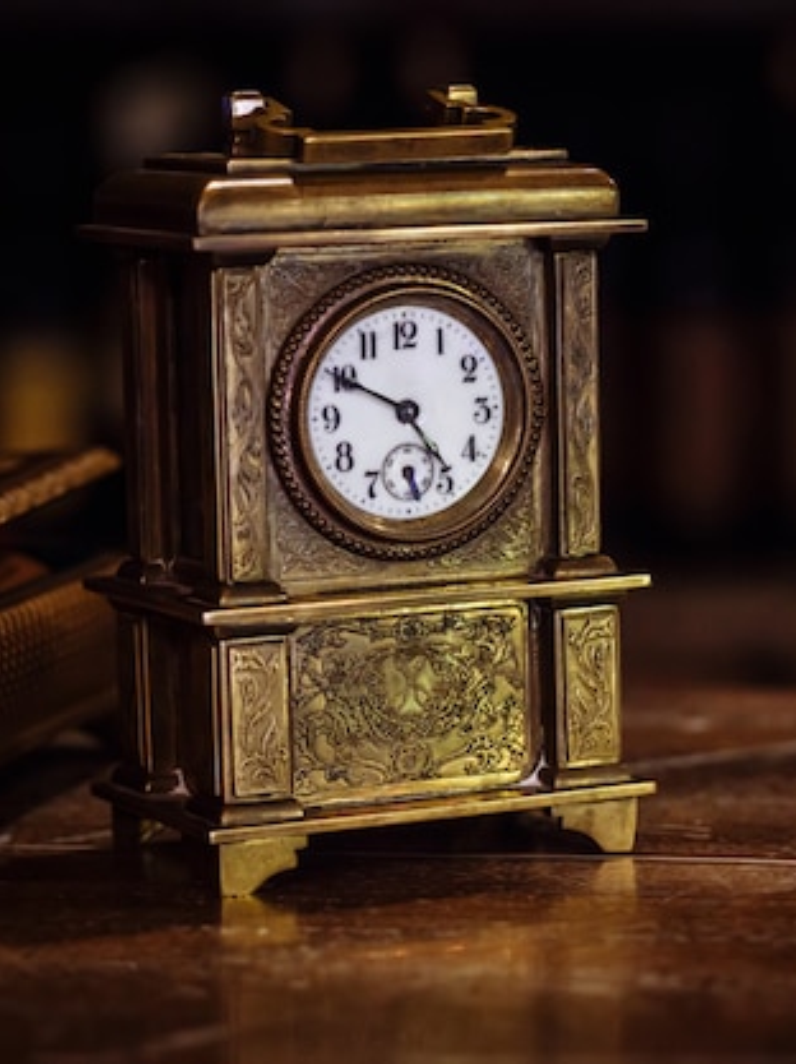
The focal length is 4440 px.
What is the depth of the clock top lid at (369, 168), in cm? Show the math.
Edges: (96, 196), (611, 179)
Real size ≈ 10.1 cm
Size in the image = √((611 − 96)² + (196 − 179)²) = 515 px
Depth = focal length × real size / size in the image = 4440 × 10.1 / 515 = 87.1 cm
